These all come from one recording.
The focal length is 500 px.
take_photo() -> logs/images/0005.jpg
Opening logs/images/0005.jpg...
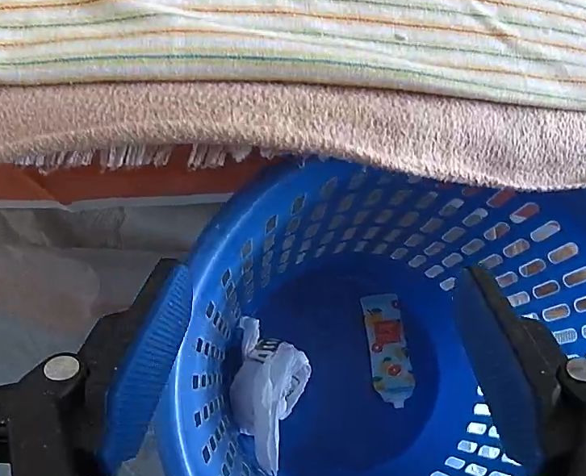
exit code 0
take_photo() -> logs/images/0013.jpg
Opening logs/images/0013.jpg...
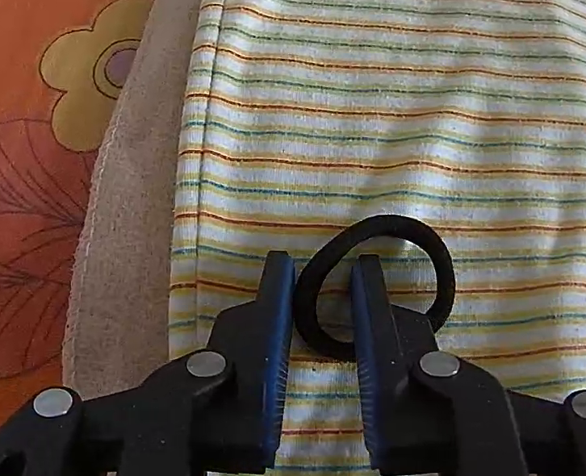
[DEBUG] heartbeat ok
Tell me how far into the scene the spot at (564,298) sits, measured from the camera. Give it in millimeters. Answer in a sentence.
The depth is 120mm.
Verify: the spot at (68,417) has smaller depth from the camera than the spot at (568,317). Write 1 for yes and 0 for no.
1
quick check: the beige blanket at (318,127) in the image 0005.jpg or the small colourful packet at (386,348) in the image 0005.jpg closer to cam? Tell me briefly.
Should be the beige blanket.
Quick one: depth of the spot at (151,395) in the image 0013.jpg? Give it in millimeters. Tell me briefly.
Somewhere near 75mm.
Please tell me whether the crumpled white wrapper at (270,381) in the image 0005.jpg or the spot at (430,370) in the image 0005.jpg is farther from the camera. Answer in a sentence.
The spot at (430,370) in the image 0005.jpg is deeper.
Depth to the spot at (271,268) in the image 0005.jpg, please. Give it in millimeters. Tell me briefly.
344mm from the camera.
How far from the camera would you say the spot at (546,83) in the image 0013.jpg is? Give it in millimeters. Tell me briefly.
About 143mm from the camera.
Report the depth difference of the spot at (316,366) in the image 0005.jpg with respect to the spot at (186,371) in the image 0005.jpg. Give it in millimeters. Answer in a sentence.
The spot at (316,366) in the image 0005.jpg is farther by 230mm.
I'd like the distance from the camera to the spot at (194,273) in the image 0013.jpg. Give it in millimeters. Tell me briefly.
Maybe 120mm.
